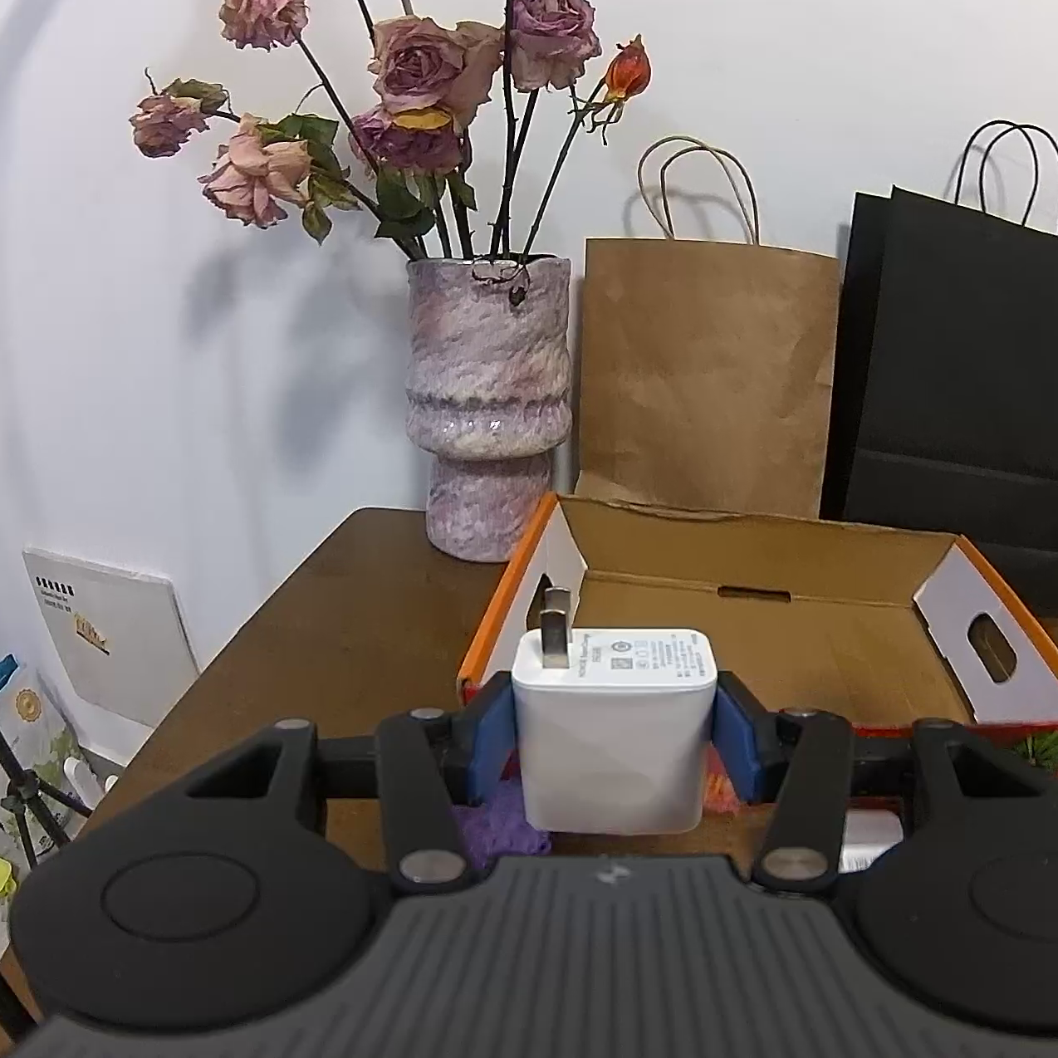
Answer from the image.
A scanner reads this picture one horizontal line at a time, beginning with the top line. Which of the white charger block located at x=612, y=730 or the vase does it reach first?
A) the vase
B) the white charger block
A)
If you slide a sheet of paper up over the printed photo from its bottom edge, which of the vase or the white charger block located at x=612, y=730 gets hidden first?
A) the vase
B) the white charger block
B)
